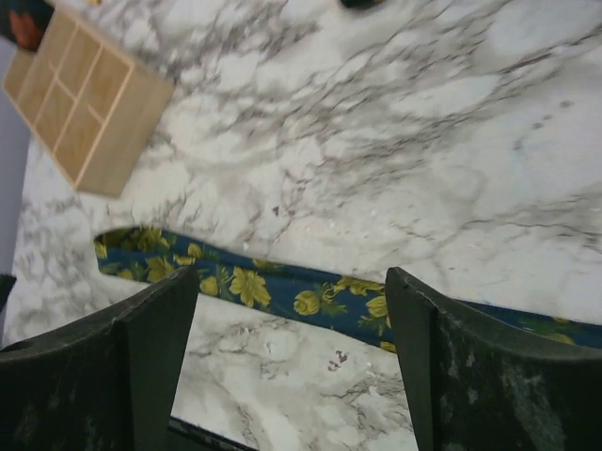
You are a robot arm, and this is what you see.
[INFO] the surface at x=39, y=339 depth (from camera) (cm): 8
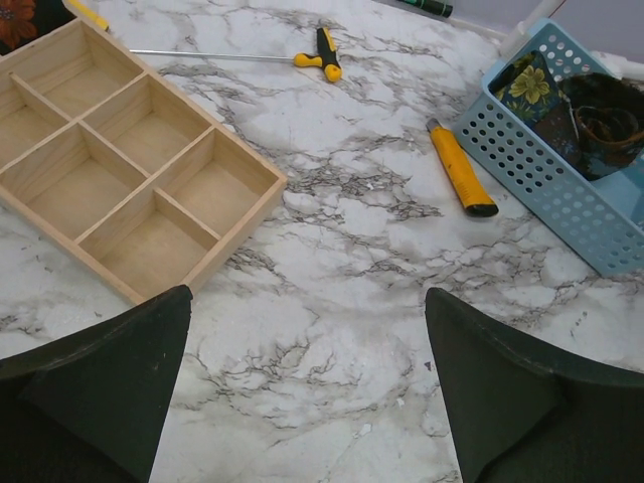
[INFO] the surface at x=141, y=384 depth (from camera) (cm): 11
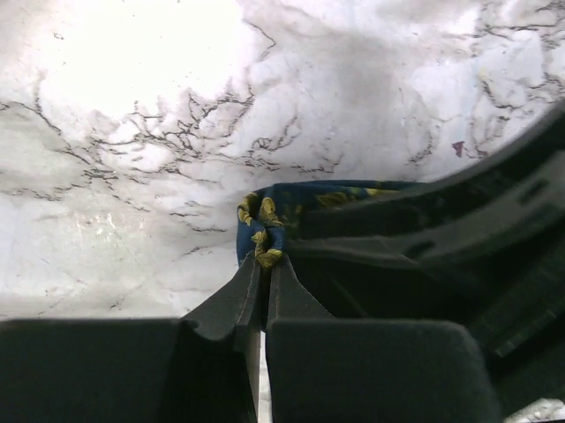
[INFO] the surface at x=244, y=306 depth (from camera) (cm): 9
